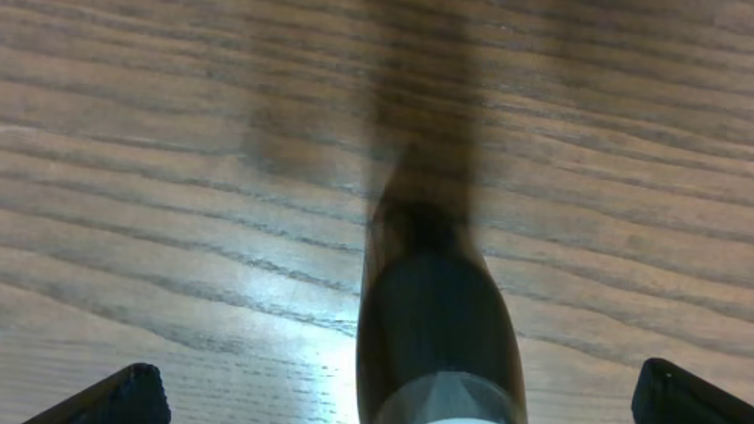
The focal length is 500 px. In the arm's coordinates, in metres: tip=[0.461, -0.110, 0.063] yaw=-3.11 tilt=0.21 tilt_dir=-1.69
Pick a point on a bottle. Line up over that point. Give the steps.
Bottle: at (440, 377)
Going straight down, the gripper lands at: (383, 387)
Error right in the image ≈ 0.008 m
Error up in the image ≈ 0.010 m
Image right, in the arm's axes = (cos(yaw), sin(yaw)) = (cos(-3.11), sin(-3.11)) = (-1.000, -0.032)
Image up, in the arm's axes = (-sin(yaw), cos(yaw)) = (0.032, -1.000)
Move = error right × image right + error up × image up = 0.008 × (-1.000, -0.032) + 0.010 × (0.032, -1.000) = (-0.008, -0.010) m
Target = tip + move = (0.461, -0.110) + (-0.008, -0.010) = (0.453, -0.120) m
Distance to move = √((-0.008)² + (-0.010)²) = 0.013 m
Lined up already (within 0.02 m)? 0.013 < 0.02, so yes
